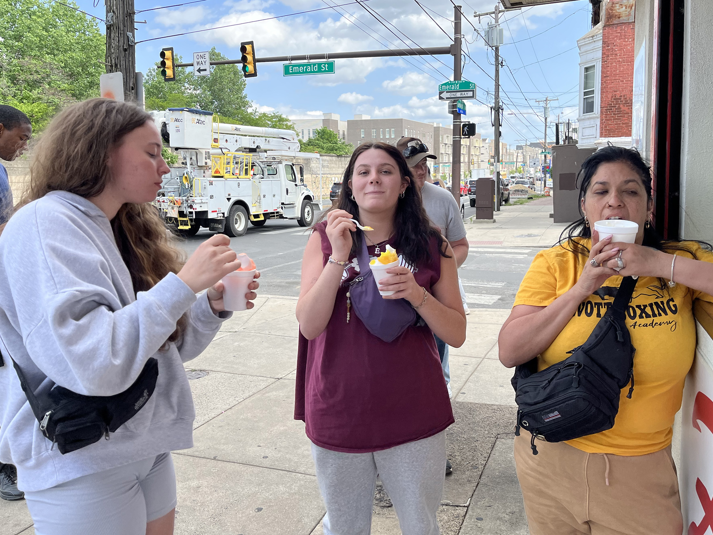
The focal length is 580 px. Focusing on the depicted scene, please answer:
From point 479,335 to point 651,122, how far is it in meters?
3.67

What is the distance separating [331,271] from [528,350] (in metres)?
0.72

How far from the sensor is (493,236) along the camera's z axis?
1775 cm

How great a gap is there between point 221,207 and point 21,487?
16.6m

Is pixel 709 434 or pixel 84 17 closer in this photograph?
pixel 709 434

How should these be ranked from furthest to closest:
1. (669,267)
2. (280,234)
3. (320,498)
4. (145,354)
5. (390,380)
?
(280,234) > (320,498) > (390,380) > (669,267) > (145,354)

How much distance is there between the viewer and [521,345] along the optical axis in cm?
193

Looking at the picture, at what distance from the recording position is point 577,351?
1793 millimetres

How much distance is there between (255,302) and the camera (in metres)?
8.25

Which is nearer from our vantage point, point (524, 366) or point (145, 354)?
point (145, 354)

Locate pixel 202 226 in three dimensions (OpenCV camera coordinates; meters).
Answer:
(-5.35, -1.41, 20.04)

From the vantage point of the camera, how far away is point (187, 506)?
10.3ft

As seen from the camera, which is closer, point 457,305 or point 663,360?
point 663,360

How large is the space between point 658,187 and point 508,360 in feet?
4.57

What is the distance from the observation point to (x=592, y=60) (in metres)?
24.0

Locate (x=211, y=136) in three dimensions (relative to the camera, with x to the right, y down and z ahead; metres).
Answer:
(-4.40, -3.97, 17.49)

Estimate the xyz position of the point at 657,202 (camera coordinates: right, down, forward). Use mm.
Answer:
(1451, -313, 2773)

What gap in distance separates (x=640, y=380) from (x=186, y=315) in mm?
1494

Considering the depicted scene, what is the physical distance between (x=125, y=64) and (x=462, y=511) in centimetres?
638

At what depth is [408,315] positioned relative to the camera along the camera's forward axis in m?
2.04

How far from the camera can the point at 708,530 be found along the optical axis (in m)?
1.69

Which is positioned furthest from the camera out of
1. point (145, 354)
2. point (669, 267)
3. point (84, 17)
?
point (84, 17)

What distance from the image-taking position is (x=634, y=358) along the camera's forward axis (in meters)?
1.79
